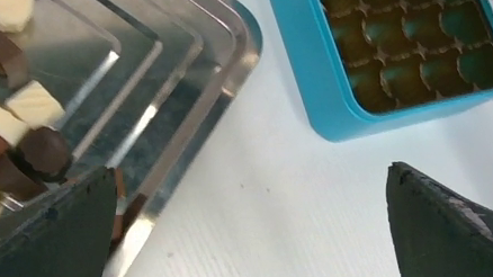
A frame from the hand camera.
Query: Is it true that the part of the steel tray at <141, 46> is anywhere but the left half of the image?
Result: no
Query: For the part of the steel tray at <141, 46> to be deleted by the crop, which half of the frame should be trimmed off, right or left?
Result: left
